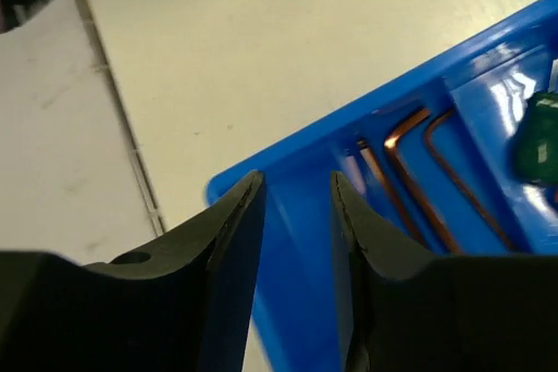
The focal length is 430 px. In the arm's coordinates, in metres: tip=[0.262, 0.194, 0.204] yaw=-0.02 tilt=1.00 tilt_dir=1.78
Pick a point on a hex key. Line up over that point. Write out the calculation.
Hex key: at (472, 198)
Going straight down, the gripper lands at: (385, 174)
Error right in the image ~ 0.061 m
Error up in the image ~ -0.016 m
Image right, in the arm's axes = (cos(yaw), sin(yaw)) = (cos(-0.02), sin(-0.02)) = (1.000, -0.020)
Image up, in the arm's axes = (-sin(yaw), cos(yaw)) = (0.020, 1.000)
Move = error right * image right + error up * image up = 0.061 * (1.000, -0.020) + (-0.016) * (0.020, 1.000) = (0.061, -0.017) m
Goal = tip + move = (0.262, 0.194) + (0.061, -0.017) = (0.323, 0.177) m
Length of the move = sqrt(0.061**2 + (-0.017)**2) = 0.063 m
Lined up before moving (within 0.02 m)? 0.063 >= 0.02, so no
